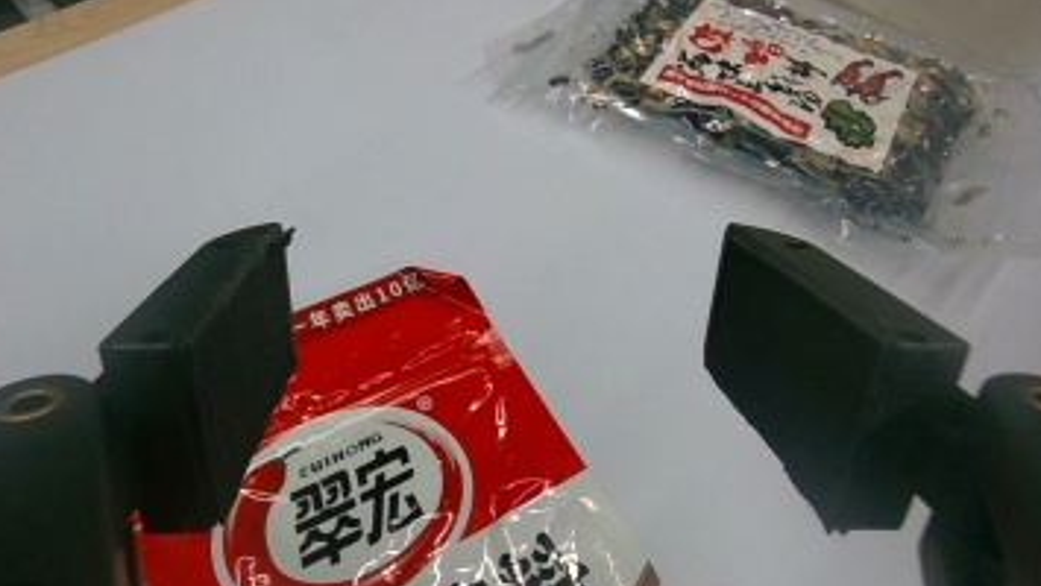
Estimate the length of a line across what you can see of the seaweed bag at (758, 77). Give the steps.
Real span ≈ 24.2 cm
Opposite edges: (560, 6), (1007, 168)
Apparent span = √((1007 - 560)² + (168 - 6)²) = 475 px
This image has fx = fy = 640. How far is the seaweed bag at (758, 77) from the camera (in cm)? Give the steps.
Distance = focal length × real span / apparent span = 640 × 24.2 / 475 = 32.6 cm
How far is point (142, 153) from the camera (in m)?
0.303
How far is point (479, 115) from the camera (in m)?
0.326
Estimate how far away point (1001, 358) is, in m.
0.254
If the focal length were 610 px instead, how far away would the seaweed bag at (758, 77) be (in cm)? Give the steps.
Distance = focal length × real span / apparent span = 610 × 24.2 / 475 = 31.1 cm
